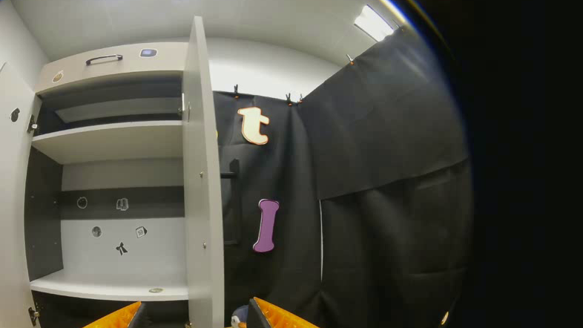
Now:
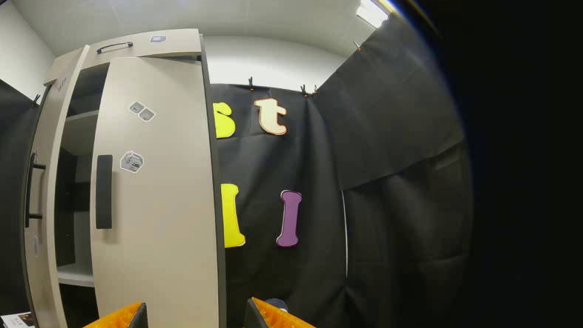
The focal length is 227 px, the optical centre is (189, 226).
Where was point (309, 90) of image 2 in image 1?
[294, 99]
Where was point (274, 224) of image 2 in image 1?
[252, 231]
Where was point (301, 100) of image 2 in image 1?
[285, 109]
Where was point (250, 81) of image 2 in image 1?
[235, 88]
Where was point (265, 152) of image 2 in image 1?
[246, 161]
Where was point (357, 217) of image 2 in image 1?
[333, 225]
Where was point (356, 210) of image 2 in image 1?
[332, 219]
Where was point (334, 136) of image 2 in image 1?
[316, 147]
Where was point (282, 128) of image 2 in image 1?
[264, 138]
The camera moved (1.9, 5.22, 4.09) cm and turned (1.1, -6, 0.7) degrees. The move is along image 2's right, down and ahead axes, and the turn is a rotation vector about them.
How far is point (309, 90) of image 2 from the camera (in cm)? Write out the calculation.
In image 1: (294, 99)
Lens distortion: too large to triangulate
Estimated depth ≈ 91.4 cm
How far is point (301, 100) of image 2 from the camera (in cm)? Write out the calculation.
In image 1: (285, 109)
Lens distortion: too large to triangulate
Estimated depth ≈ 91.4 cm
